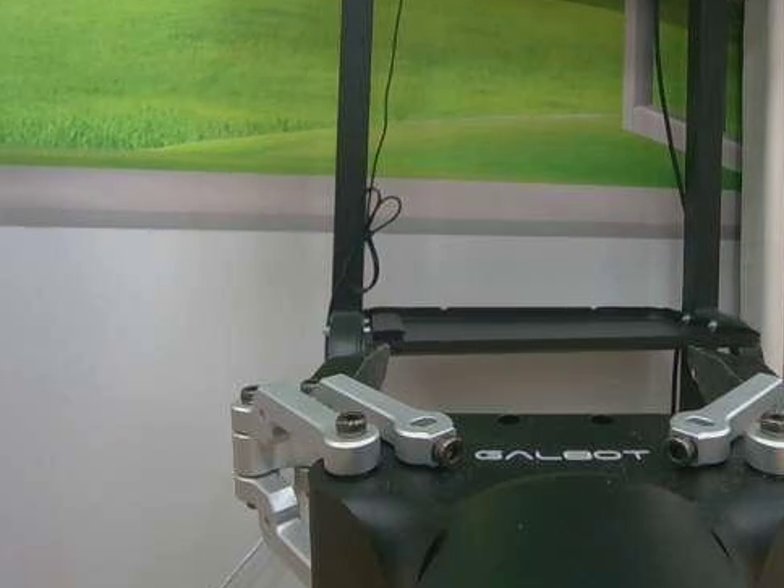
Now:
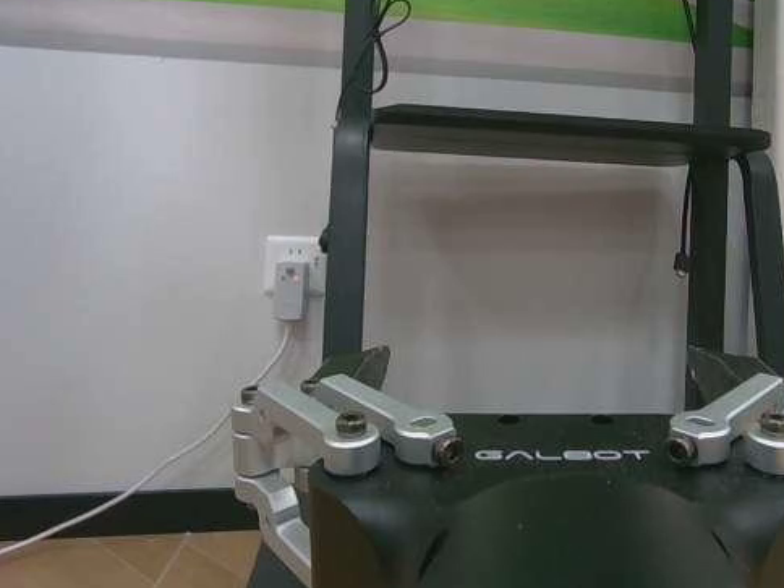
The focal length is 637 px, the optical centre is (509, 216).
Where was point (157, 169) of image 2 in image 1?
[148, 342]
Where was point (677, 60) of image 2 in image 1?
[666, 207]
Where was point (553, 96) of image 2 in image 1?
[543, 249]
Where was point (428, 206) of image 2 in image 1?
[420, 365]
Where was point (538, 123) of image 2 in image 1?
[529, 346]
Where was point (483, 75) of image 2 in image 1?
[473, 232]
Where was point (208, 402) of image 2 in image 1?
[201, 571]
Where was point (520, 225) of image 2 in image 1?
[511, 379]
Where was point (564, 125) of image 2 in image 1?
[555, 346]
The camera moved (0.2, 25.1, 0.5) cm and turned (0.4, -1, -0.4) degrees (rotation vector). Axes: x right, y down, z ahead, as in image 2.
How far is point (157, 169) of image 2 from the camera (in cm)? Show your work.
Match in image 1: (148, 342)
Lens distortion: small
With the camera's turn undone = (148, 342) rotated by (-0.4, 1, 0.4) degrees = (161, 343)
Parallax in y = 343 - 169 = 174 px
Pixels from centre = 343 - 216 = 127 px
Depth = (focal length * move down - pixels from centre * move ahead) / parallax = (637 * 25.1 - 127 * 0.5) / 174 = (15988.7 - 63.5) / 174 = 15925.2 / 174 = 91.5 cm
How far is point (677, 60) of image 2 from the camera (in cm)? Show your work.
Match in image 1: (666, 207)
Lens distortion: small
With the camera's turn undone = (666, 207) rotated by (-0.4, 1, 0.4) degrees = (678, 213)
Parallax in y = 213 - 60 = 153 px
Pixels from centre = 213 - 216 = -3 px
Depth = (focal length * move down - pixels from centre * move ahead) / parallax = (637 * 25.1 - (-3) * 0.5) / 153 = (15988.7 - (-1.5)) / 153 = 15990.2 / 153 = 104.5 cm
